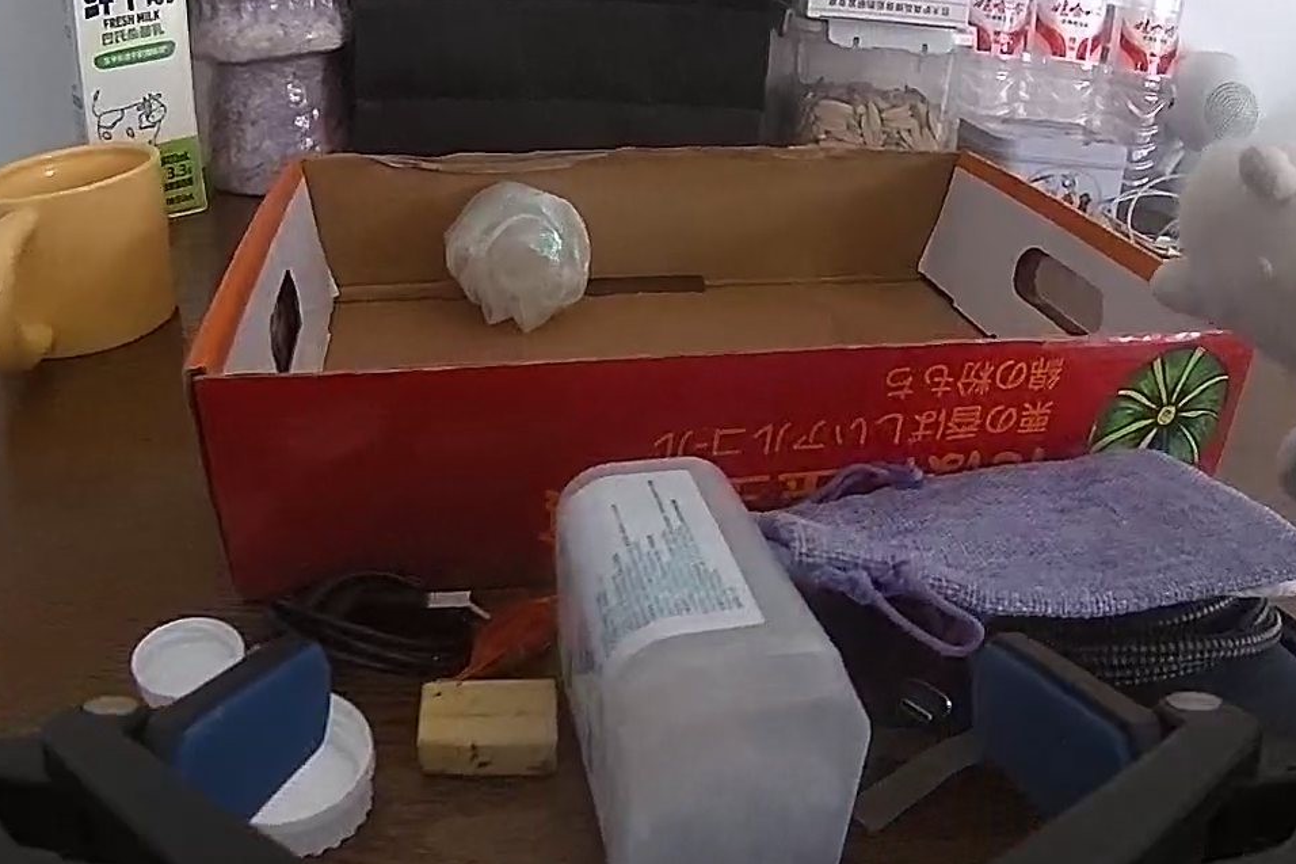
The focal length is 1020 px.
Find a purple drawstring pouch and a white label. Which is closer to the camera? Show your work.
Purple drawstring pouch: pixel (1121, 532), depth ≈ 23.4 cm
White label: pixel (655, 563), depth ≈ 18.7 cm
Comparison: 18.7 < 23.4
Answer: white label
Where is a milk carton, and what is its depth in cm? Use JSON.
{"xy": [128, 23], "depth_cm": 51.1}
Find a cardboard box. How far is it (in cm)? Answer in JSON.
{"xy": [791, 318], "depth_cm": 45.8}
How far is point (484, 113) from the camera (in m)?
0.60
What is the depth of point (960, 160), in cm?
48.3
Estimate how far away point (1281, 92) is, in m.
0.70
